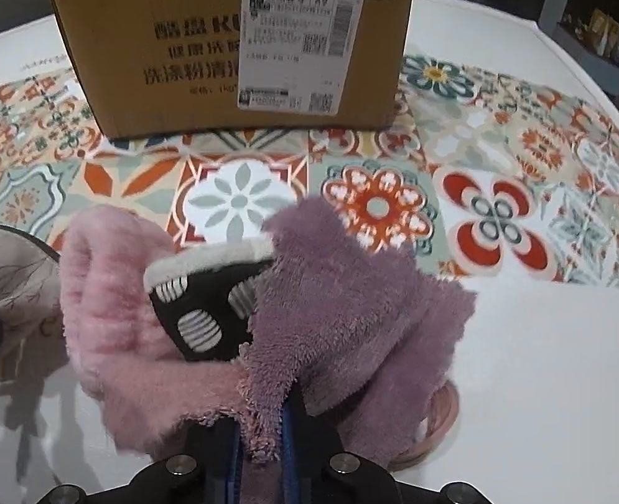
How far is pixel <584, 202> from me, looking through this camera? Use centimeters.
Approximately 27.4 centimeters.

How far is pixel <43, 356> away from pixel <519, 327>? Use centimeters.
Approximately 28.1 centimeters.

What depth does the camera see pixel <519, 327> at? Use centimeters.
Approximately 20.4 centimeters.

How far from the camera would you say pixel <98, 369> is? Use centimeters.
Approximately 13.1 centimeters.

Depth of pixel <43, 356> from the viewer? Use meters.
Approximately 0.175 meters.

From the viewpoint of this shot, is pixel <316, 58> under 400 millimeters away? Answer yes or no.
Yes.

